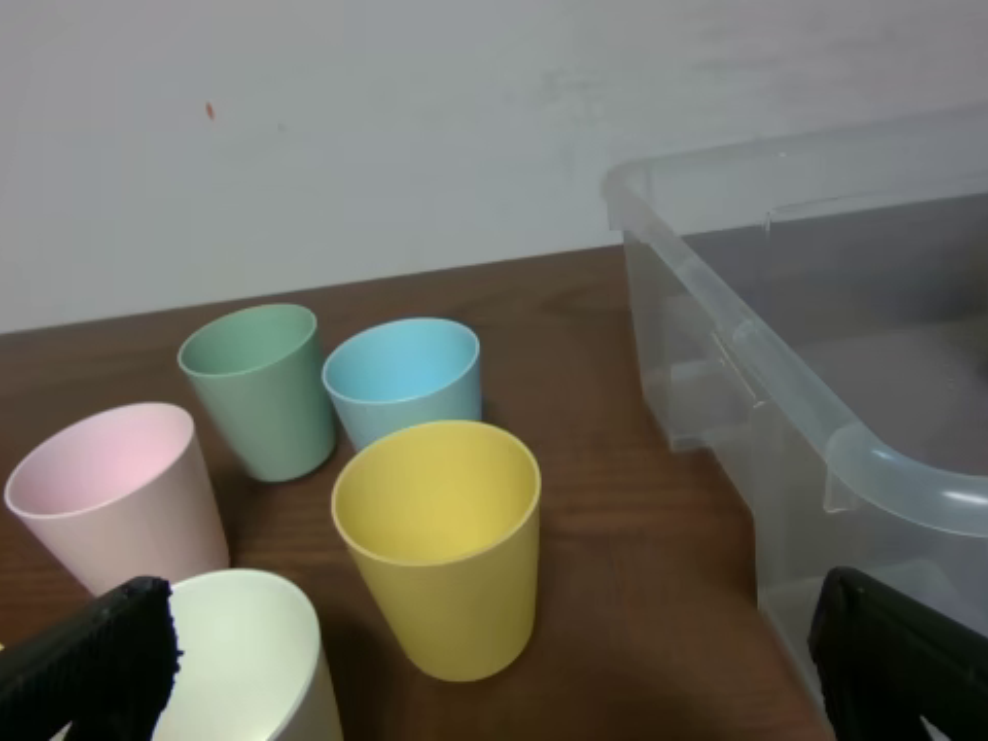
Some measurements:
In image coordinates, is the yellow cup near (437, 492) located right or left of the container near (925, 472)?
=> Left
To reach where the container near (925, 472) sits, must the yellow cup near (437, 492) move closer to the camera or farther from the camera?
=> Closer
